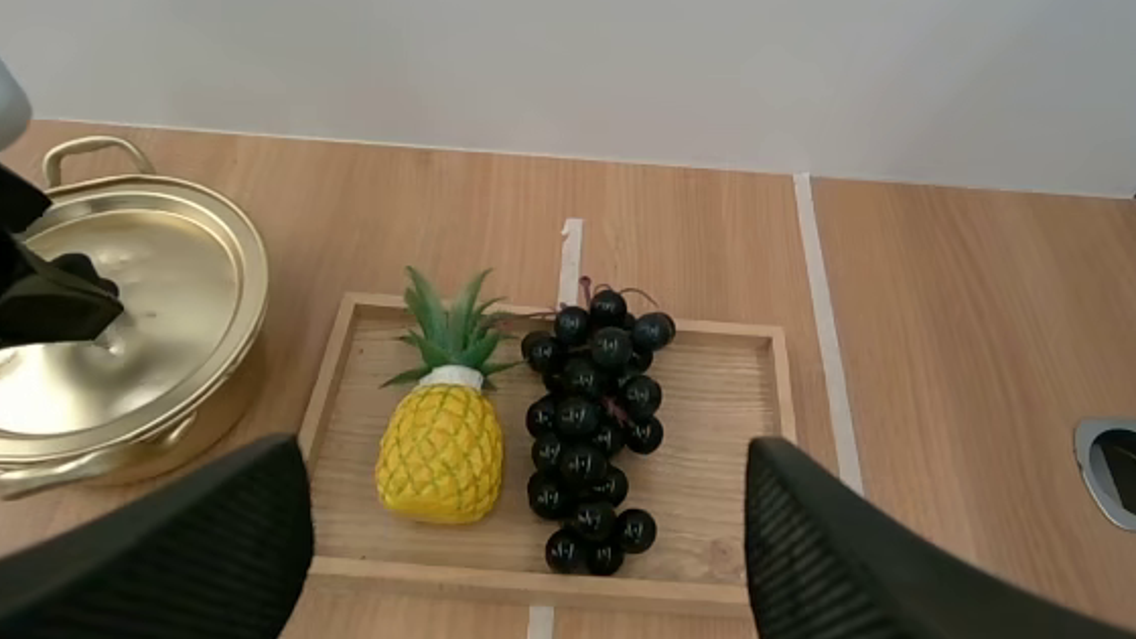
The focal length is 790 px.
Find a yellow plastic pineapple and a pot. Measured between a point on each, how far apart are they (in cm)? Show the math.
Yellow plastic pineapple: at (441, 443), depth ≈ 36.2 cm
Pot: at (108, 410), depth ≈ 34.7 cm
Offset across the image ≈ 14.7 cm
Depth offset = 36.2 - 34.7 = 1.5 cm
Total distance = √(offset across the image² + depth offset²) = √(14.7² + 1.5²) = 14.8 cm
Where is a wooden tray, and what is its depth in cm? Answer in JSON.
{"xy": [725, 380], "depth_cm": 45.9}
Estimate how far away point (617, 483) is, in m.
0.380
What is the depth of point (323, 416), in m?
0.415
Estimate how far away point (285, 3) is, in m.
0.479
